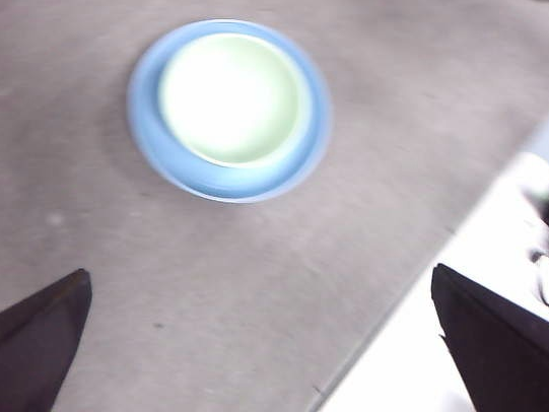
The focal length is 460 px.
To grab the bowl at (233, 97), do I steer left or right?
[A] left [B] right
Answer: [A]
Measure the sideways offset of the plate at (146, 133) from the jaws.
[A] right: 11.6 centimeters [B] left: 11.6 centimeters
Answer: [B]
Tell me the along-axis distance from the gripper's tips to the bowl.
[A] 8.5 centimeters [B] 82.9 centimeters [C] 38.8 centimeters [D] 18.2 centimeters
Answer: [C]
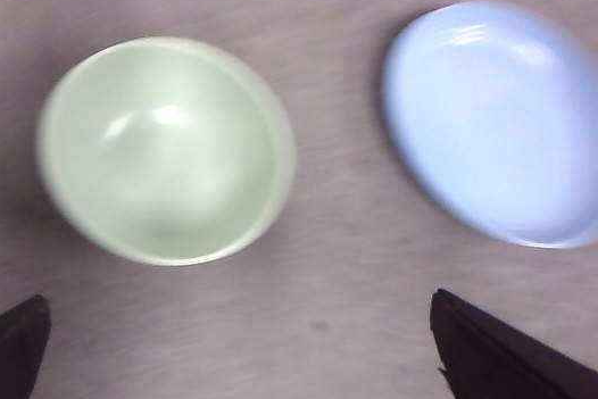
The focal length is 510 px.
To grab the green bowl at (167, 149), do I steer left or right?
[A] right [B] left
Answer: [B]
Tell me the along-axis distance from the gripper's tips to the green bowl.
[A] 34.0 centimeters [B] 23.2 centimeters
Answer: [B]
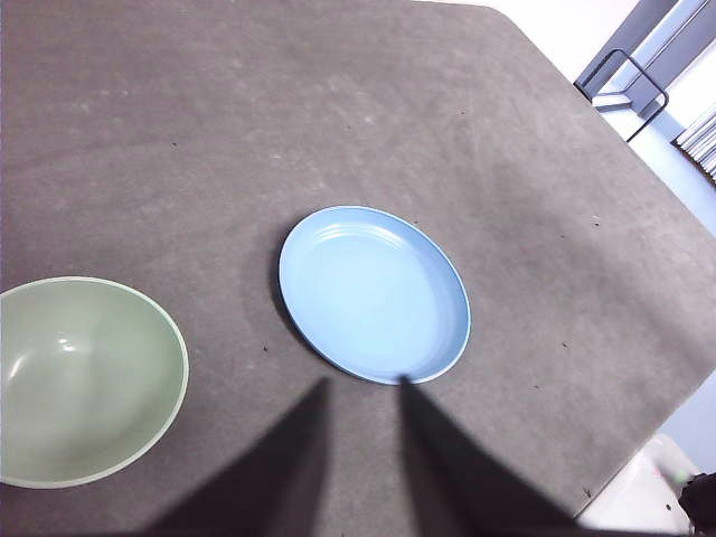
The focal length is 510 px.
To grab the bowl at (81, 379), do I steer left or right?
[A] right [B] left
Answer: [B]
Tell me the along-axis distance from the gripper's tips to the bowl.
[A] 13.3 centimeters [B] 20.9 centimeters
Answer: [B]
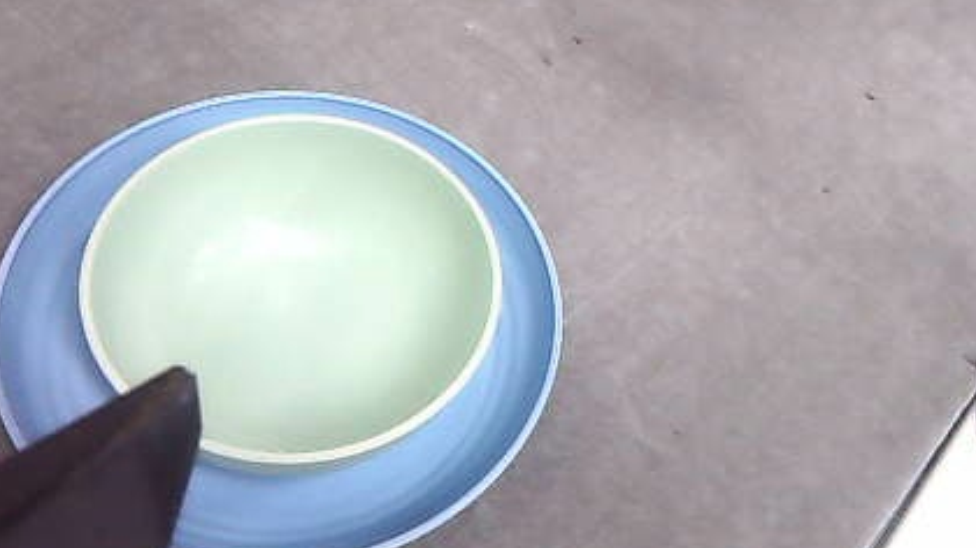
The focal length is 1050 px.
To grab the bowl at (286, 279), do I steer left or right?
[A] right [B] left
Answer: [B]
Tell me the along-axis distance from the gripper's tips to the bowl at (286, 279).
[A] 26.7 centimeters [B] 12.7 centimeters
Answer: [A]
